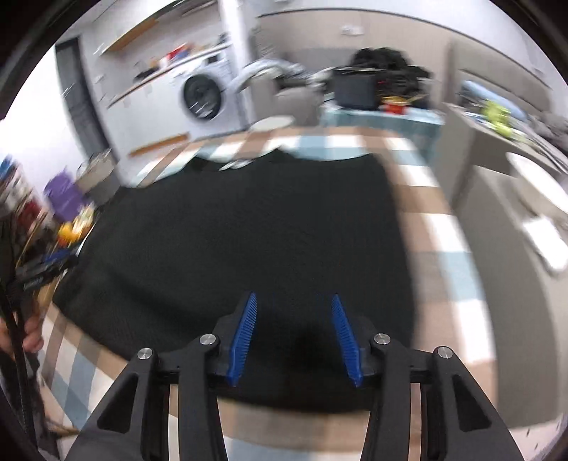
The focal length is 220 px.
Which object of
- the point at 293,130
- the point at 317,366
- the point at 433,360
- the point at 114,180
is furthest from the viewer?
the point at 114,180

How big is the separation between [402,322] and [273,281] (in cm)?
11.9

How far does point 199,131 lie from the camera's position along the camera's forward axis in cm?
201.9

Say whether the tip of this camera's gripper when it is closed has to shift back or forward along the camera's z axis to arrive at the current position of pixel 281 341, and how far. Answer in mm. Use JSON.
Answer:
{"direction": "forward", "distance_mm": 32}

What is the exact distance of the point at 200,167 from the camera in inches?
16.04

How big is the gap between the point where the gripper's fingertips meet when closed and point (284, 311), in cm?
5.0

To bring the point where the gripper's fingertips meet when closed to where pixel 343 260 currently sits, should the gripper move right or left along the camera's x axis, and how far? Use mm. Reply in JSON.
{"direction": "right", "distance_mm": 47}

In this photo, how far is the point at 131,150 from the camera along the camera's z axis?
2.354 meters

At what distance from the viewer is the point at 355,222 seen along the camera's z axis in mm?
233

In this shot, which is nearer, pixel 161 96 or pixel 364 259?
pixel 364 259

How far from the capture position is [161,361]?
6.2 centimetres

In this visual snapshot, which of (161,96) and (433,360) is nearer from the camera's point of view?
(433,360)

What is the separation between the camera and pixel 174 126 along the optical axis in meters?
2.052

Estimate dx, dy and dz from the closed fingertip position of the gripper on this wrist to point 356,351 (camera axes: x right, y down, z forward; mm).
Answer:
(22, 2, -57)

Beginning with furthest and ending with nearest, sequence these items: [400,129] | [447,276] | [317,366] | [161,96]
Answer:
[161,96] > [400,129] > [447,276] > [317,366]

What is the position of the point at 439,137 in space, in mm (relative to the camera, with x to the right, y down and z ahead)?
(667, -497, 740)

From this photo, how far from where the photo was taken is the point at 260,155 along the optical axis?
1.382 ft

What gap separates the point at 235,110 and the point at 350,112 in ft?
4.756

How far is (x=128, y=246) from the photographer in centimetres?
26.8

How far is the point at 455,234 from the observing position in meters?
0.223

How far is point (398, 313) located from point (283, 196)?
0.196m

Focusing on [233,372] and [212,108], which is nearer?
[233,372]

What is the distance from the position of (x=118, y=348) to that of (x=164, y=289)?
9.4cm

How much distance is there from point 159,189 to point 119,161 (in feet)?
10.713

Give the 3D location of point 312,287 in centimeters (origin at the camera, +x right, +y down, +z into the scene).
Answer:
(1.7, 3.6, 18.9)

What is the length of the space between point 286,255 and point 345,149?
0.297m

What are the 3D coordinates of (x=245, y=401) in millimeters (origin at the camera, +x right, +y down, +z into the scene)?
(-38, 124, 141)
